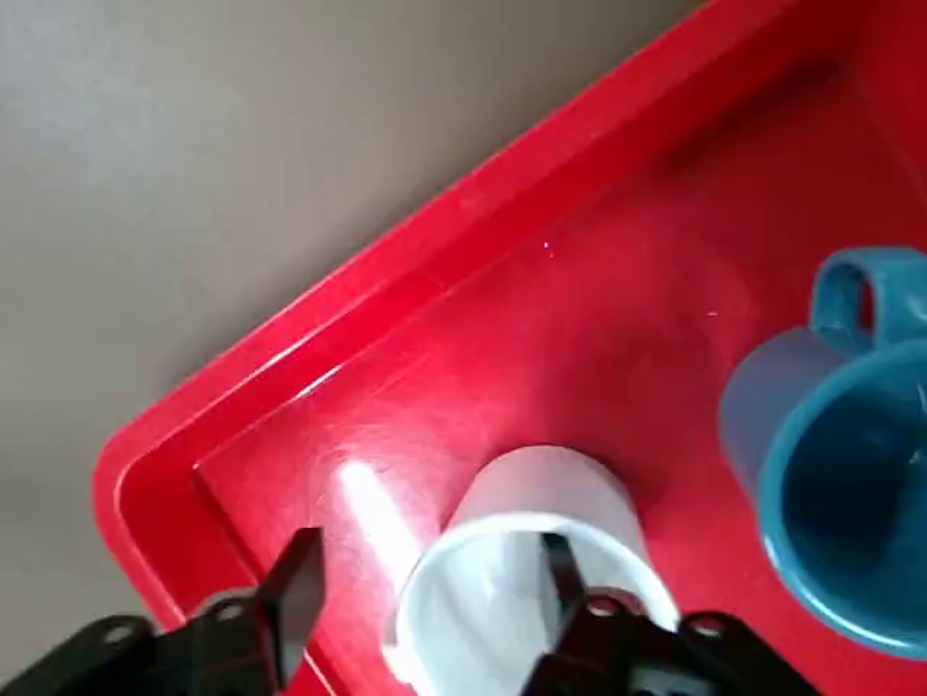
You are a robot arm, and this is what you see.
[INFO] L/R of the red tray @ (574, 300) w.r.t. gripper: Right.
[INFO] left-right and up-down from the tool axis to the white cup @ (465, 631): Right by 0.3in, down by 1.8in.
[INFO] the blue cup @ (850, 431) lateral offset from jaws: Right by 5.3in.
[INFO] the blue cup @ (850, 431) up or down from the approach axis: Up.
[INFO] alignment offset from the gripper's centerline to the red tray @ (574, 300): Right by 1.8in, up by 2.6in.
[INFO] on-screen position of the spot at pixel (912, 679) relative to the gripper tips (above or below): Below.
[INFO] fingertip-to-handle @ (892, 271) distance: 5.2in.
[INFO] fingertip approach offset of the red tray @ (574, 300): 1.9in.
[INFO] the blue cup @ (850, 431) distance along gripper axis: 1.2in.
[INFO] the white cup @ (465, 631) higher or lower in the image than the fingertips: Lower.
